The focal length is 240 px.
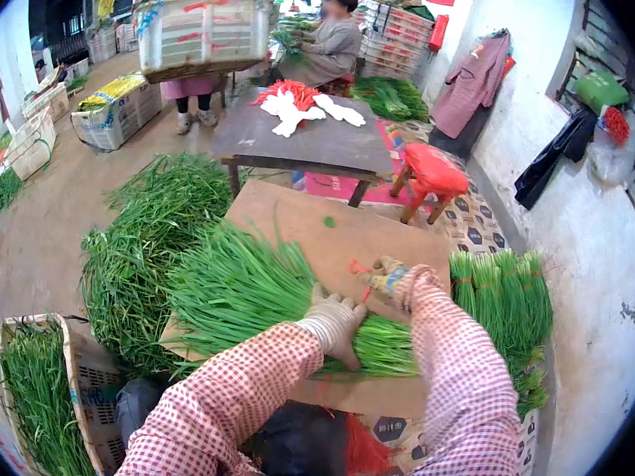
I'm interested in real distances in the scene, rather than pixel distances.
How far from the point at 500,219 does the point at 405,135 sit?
993mm

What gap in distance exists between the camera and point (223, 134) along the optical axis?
738mm

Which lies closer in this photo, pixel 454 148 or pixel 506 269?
pixel 506 269

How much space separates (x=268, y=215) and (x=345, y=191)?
78.7cm

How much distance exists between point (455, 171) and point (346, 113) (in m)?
0.546

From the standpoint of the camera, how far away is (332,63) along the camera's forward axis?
1.405m

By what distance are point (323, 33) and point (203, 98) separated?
1006mm

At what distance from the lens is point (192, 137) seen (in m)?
1.358

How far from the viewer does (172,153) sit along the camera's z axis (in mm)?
1229

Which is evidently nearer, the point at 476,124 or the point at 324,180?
the point at 324,180

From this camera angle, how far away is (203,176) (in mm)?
1117

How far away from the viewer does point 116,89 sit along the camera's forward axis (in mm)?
970

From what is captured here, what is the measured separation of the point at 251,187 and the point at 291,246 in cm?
20.7

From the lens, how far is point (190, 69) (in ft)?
2.931

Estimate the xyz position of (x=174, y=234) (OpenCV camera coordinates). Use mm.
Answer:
(-549, -11, 822)

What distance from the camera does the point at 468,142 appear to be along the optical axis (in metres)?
1.542

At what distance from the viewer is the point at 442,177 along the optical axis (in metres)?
0.916

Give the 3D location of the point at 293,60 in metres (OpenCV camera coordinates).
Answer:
(-0.139, -1.169, 1.288)

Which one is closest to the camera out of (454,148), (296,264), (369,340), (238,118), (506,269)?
(369,340)

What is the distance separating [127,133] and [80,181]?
0.499 m

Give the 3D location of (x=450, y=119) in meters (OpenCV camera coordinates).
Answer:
(1.049, -0.906, 1.525)

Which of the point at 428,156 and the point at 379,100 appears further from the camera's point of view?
the point at 379,100

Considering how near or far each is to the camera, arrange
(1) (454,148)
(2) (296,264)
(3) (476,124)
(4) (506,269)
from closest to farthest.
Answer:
(2) (296,264)
(4) (506,269)
(3) (476,124)
(1) (454,148)
